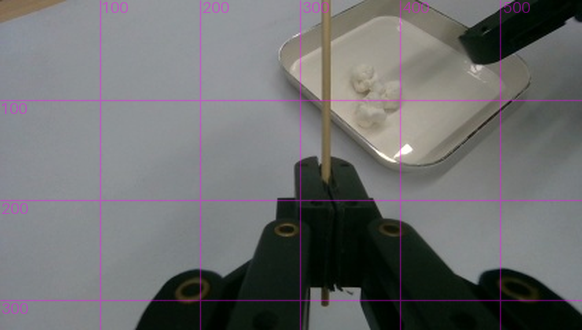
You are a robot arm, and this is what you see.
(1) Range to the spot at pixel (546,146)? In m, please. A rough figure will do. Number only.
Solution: 0.20
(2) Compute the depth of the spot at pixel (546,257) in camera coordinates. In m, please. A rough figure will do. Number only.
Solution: 0.17
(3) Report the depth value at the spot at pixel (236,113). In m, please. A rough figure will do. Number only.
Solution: 0.23
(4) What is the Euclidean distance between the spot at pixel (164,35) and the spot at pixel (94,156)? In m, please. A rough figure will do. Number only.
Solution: 0.14
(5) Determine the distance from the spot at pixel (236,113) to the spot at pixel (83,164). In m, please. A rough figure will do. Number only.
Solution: 0.11
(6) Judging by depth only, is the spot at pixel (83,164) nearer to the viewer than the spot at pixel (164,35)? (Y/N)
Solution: Y
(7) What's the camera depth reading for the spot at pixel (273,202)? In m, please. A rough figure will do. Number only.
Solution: 0.19
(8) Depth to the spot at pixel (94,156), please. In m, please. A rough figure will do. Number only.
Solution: 0.21
